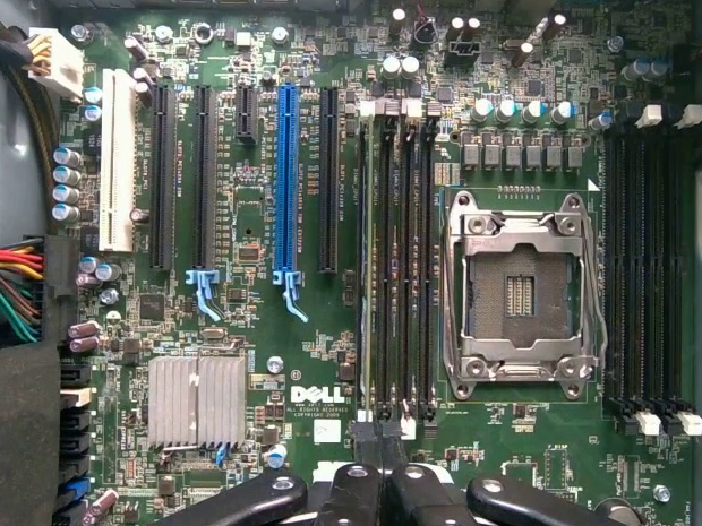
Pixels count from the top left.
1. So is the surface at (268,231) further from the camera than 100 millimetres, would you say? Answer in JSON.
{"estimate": true}
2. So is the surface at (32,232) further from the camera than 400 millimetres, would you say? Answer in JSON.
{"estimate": false}
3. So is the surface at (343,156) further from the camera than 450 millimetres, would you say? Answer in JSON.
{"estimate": false}
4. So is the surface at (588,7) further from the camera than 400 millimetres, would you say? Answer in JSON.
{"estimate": false}
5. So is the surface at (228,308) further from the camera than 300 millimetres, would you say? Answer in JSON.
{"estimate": false}
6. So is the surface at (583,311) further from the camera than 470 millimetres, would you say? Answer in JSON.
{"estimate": false}
